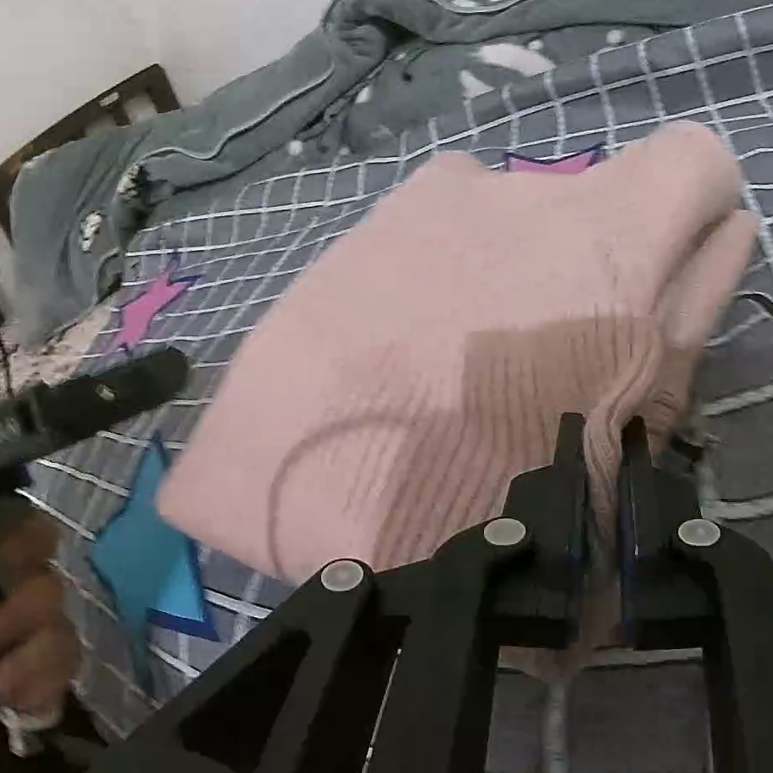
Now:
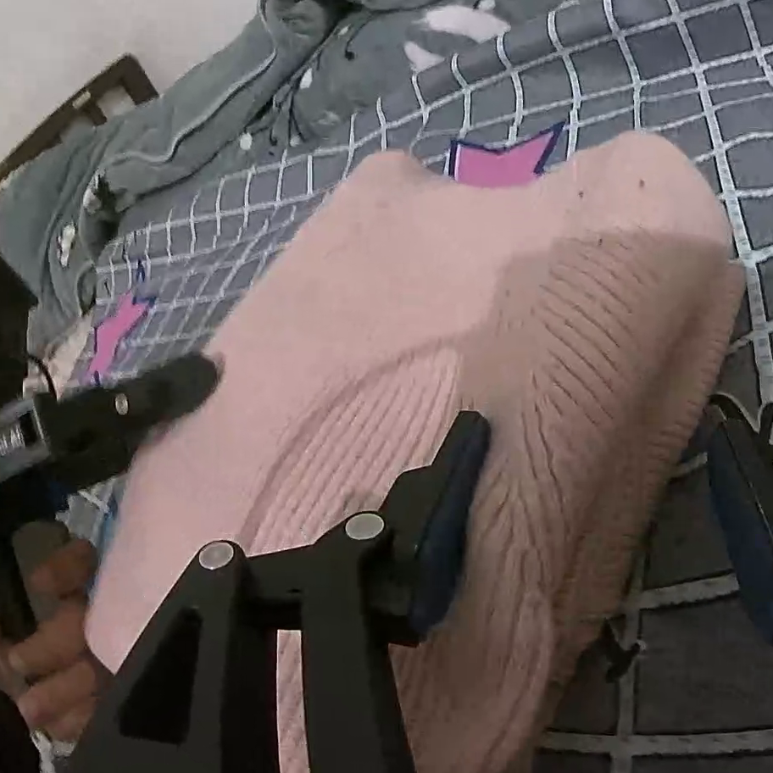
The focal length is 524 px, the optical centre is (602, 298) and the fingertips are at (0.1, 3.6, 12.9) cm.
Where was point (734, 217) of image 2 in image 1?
[749, 199]
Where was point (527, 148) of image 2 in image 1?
[573, 160]
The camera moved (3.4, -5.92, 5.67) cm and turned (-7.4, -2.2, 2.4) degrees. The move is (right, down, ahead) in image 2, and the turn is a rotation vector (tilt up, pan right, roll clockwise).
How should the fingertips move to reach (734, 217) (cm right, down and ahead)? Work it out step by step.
In image 1: (749, 199)
Lens distortion: small
Without the rotation = (749, 199) rotated by (7.4, 2.2, -2.4) degrees = (771, 118)
Disparity in y = 118 − 217 = -99 px
Pixels from centre = 118 − 298 = -180 px
Depth = (focal length × move down − pixels from centre × move ahead) ÷ disparity = (524 × (-5.92) − (-180) × 5.67) ÷ (-99) = (-3102.08 − (-1020.6)) ÷ (-99) = -2081.48 ÷ (-99) = 21.0 cm
Right of the camera ≈ 5.4 cm
Down from the camera ≈ -3.4 cm
Offset = (right, down, depth) − fingertips = (5.4, -3.4, 21.0) − (0.1, 3.6, 12.9) = (5.3, -7.0, 8.1) cm
Between the fingers? no
